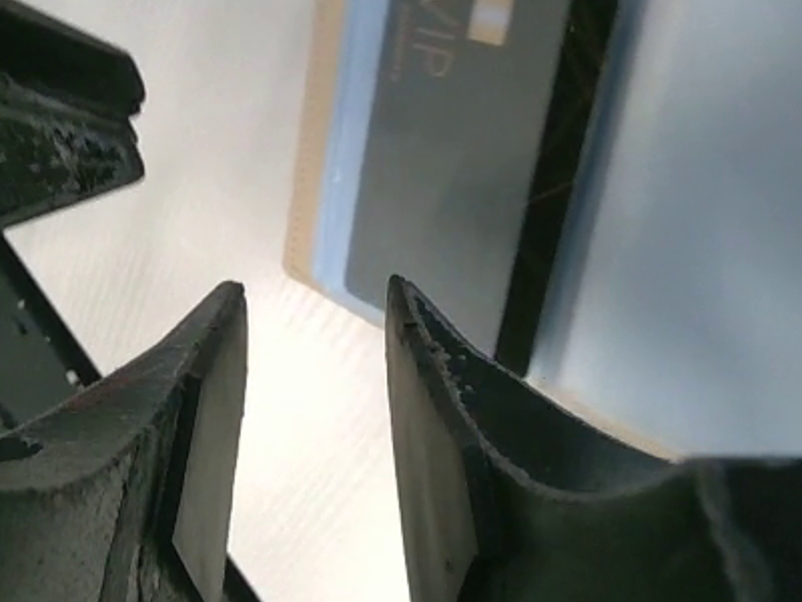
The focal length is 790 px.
Along where the gripper points, the separation between its tips and the VIP credit card is 0.045 m.
